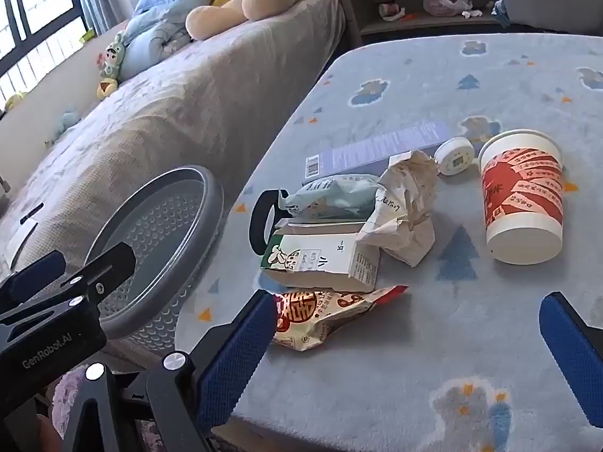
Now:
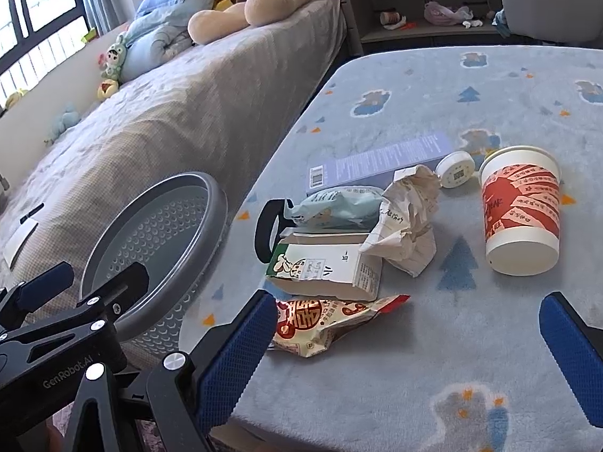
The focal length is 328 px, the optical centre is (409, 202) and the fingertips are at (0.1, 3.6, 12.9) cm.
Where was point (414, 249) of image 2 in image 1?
[412, 238]
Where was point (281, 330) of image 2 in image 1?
[277, 325]
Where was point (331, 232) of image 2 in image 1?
[327, 222]
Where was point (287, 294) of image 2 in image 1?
[282, 286]
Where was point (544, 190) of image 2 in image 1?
[546, 175]
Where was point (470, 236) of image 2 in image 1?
[470, 225]
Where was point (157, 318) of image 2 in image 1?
[154, 313]
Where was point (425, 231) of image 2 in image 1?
[423, 219]
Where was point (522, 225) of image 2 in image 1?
[523, 211]
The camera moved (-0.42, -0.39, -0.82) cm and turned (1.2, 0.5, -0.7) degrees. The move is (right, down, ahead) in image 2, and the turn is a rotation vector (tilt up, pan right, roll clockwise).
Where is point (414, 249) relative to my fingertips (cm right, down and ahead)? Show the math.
Same point in image 1: (412, 238)
Lens distortion: small
Without the rotation = (412, 238) rotated by (-1.2, -0.5, 0.7) degrees = (409, 245)
Shift in x = 409 - 414 = -5 px, too small to triangulate
Estimated depth ~ 24.9 cm
Right of the camera = (x - centre x) * depth / focal length = (414 - 409) * 24.9 / 328 = 0.4 cm
Down from the camera = (y - centre y) * depth / focal length = (249 - 202) * 24.9 / 328 = 3.6 cm
From the fingertips = (right, down, depth) - fingertips = (0.4, 3.6, 24.9) - (0.1, 3.6, 12.9) = (0.3, 0.0, 12.0) cm
Between the fingers? no
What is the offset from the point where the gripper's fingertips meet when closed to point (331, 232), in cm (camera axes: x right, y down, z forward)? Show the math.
Same point in image 1: (327, 222)
Lens distortion: small
Without the rotation = (327, 222) rotated by (-1.2, -0.5, 0.7) degrees = (324, 228)
Shift in x = 324 - 331 = -7 px, too small to triangulate
Estimated depth ~ 27.4 cm
Right of the camera ~ -6.7 cm
Down from the camera ~ 2.5 cm
From the fingertips = (right, down, depth) - fingertips = (-6.7, 2.5, 27.4) - (0.1, 3.6, 12.9) = (-6.8, -1.1, 14.5) cm
Between the fingers? no
